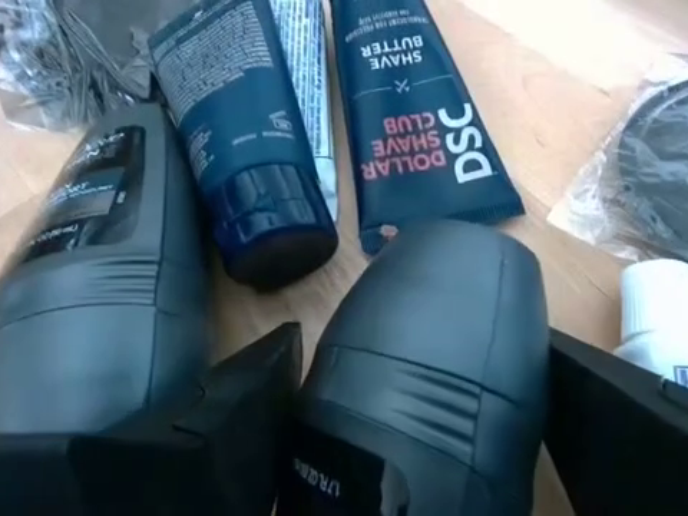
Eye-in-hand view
Please report the distance between the lens and point column 457, row 310. Roughly is fine. Reply in plain English. I'd estimate 0.08 m.
I need to know if point column 551, row 195 is closer than 0.2 m to the camera. Answer yes or no. yes
What depth does the camera see point column 73, row 469 at? Roughly is fine. Reply in plain English. 0.04 m.
How far from the camera would you say point column 426, row 79 is? Roughly is fine. Reply in plain English. Maybe 0.13 m.
How far off is point column 650, row 234 from whoever took this picture? Roughly is fine. Reply in plain English. Estimated at 0.12 m.
For this photo, is point column 551, row 82 or point column 539, row 293 closer to the camera? Reply in plain English. The nearer one is point column 539, row 293.
need distance point column 73, row 469 to point column 457, row 310
Roughly is fine. Reply in plain English. Approximately 0.06 m.
Any idea how far point column 551, row 82 is from point column 539, row 293? Roughly is fine. Reply in plain English. 0.09 m or so.
